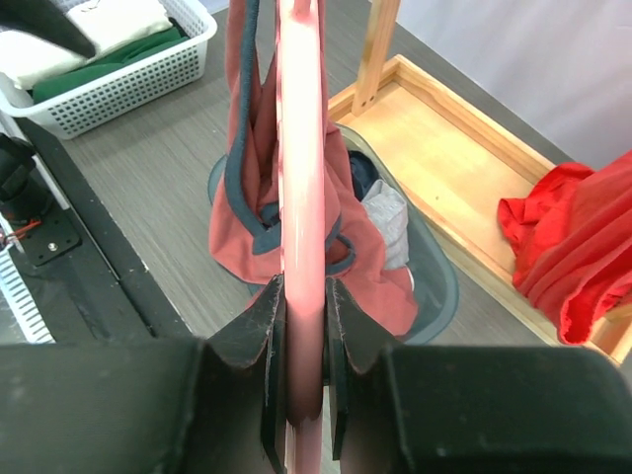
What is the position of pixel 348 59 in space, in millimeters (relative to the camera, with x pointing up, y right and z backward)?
(357, 62, -777)

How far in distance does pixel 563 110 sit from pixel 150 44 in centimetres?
72.4

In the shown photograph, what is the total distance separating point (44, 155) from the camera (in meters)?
0.63

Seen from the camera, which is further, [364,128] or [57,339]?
[364,128]

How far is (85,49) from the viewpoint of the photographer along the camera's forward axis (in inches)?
7.48

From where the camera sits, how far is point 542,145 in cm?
71.6

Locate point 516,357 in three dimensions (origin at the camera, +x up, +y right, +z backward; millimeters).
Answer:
(-10, 17, -33)

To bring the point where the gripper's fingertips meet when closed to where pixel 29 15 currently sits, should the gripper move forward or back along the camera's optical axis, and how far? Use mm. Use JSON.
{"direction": "forward", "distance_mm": 22}

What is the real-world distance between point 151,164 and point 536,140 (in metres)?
0.69

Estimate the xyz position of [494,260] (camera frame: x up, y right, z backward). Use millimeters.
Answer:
(-37, 274, -597)

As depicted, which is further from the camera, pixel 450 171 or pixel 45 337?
pixel 450 171

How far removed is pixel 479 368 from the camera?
0.03m

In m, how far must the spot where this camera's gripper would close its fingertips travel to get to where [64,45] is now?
0.17

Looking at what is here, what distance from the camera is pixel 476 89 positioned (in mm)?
767

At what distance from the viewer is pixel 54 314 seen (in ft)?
1.69

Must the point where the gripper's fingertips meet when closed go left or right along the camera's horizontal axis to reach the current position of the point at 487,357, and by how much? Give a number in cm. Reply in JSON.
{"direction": "right", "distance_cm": 1.7}

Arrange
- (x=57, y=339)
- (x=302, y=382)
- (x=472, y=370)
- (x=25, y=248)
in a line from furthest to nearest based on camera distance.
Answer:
(x=25, y=248)
(x=57, y=339)
(x=302, y=382)
(x=472, y=370)

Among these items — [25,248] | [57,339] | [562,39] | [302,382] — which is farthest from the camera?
[562,39]

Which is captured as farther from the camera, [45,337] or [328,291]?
[45,337]

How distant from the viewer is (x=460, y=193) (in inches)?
25.53

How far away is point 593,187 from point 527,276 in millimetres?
127

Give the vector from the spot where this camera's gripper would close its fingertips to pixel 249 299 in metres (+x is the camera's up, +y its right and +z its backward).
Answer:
(-0.071, -0.094, -0.398)

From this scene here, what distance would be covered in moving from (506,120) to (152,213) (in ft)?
2.16

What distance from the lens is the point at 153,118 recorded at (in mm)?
676

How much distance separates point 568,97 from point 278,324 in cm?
75.5

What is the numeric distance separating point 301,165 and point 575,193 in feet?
1.74

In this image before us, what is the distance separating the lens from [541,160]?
2.077 feet
